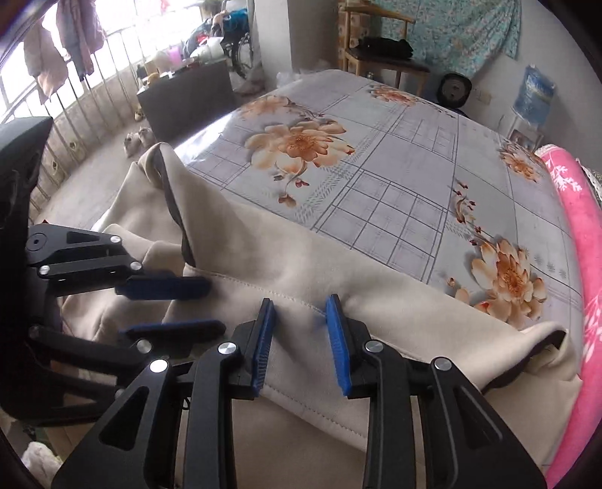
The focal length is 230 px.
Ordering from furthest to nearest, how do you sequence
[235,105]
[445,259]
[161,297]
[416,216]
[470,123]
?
1. [235,105]
2. [470,123]
3. [416,216]
4. [445,259]
5. [161,297]

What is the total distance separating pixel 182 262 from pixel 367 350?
137 millimetres

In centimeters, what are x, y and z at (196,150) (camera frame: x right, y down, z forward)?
(-12.9, -12.6, 25.6)

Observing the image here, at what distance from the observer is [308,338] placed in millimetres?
118

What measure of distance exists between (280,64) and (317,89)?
130.9 cm

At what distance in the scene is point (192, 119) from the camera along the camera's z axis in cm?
113.6

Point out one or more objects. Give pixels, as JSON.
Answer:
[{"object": "railing", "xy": [75, 113]}]

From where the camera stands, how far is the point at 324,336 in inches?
4.62

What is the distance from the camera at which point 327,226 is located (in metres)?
0.185

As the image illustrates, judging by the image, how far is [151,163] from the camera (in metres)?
0.176

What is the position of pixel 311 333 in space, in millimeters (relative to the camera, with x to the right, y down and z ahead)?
(7, 45, 119)

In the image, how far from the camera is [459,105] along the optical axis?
1.012m

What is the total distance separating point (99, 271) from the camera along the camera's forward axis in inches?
3.71

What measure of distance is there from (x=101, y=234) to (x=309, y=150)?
0.710 ft

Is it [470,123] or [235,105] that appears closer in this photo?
[470,123]

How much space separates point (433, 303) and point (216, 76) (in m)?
1.425

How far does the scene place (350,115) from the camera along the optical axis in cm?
29.1

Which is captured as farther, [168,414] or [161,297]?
[161,297]
